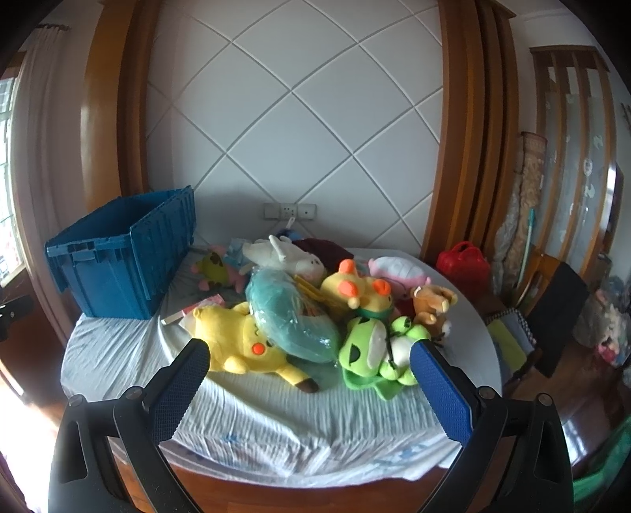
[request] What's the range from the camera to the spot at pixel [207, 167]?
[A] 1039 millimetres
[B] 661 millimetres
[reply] A
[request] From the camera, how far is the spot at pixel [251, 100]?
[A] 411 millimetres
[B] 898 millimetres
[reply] B
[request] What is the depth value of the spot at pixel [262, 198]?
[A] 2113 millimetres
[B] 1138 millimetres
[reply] B
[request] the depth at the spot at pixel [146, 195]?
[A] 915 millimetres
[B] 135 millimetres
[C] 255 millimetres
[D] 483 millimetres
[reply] A
